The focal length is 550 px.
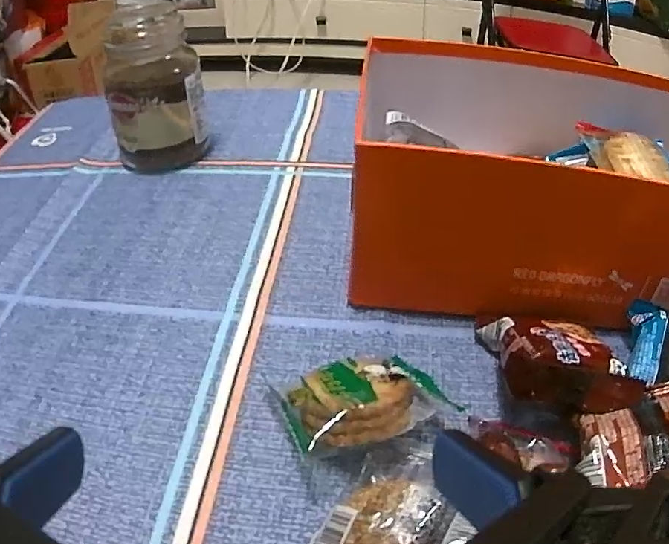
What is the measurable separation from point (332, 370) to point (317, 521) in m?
0.070

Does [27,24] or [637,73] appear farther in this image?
[27,24]

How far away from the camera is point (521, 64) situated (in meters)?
0.368

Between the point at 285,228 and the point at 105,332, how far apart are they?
0.455ft

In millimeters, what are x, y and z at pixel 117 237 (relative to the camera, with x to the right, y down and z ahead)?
(-151, -25, 366)

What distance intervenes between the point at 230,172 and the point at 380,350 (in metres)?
0.209

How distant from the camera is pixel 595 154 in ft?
1.047

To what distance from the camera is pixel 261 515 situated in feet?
0.727

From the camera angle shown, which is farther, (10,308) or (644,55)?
(644,55)

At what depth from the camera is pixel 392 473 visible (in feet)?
0.696

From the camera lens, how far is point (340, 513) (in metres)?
0.202

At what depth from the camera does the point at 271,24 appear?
147.6 centimetres

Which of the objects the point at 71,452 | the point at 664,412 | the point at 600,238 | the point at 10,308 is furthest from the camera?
the point at 10,308

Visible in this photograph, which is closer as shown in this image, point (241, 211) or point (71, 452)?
point (71, 452)

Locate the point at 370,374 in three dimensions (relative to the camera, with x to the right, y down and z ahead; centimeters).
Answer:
(1.7, 4.6, 24.8)

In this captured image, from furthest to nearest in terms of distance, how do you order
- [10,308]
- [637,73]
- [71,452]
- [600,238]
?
[637,73] → [10,308] → [600,238] → [71,452]

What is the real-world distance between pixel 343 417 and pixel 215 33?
1.579m

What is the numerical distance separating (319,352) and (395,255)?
6.5cm

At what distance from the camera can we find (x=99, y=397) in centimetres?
26.5

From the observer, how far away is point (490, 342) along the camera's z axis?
0.286m

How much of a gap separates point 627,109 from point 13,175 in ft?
1.725

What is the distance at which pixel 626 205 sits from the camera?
0.800ft

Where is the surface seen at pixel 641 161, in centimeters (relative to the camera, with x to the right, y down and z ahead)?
(18.8, -6.8, 29.5)
